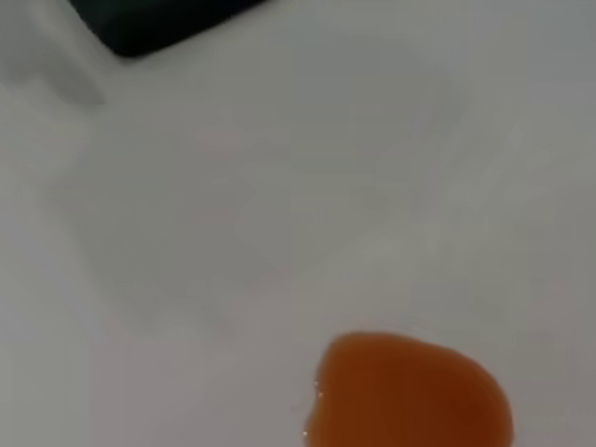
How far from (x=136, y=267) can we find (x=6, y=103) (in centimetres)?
6.9

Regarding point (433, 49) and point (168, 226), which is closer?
point (168, 226)

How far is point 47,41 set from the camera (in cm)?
34.3

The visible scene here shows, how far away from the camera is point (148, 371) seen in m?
0.287

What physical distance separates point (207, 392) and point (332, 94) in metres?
0.102

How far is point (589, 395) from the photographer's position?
288 millimetres

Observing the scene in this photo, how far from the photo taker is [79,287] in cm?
29.9

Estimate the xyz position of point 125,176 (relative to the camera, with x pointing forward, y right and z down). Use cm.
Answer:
(31.8, -4.9, -1.3)

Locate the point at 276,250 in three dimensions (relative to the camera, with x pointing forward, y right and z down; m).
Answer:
(0.307, -0.006, 0.007)

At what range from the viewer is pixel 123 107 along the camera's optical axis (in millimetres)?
331

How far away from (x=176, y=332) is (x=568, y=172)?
12.2 cm

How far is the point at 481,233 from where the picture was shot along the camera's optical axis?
0.312 meters

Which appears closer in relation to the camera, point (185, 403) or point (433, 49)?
point (185, 403)

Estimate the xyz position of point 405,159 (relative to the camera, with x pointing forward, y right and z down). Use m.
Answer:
(0.324, 0.031, -0.019)

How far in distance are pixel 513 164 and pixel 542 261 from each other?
0.032 metres

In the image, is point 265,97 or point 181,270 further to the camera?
point 265,97

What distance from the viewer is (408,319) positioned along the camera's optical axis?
297mm

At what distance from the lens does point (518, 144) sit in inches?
12.94

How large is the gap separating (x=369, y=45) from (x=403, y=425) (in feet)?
0.407

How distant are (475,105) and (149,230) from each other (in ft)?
0.342

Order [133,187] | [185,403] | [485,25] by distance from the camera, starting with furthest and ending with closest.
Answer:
[485,25] → [133,187] → [185,403]

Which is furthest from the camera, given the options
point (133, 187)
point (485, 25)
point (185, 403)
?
point (485, 25)

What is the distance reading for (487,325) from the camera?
11.70 inches
